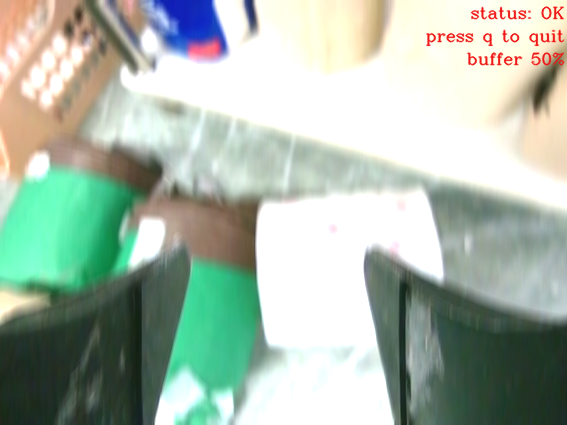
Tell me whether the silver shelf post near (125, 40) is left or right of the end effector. Left
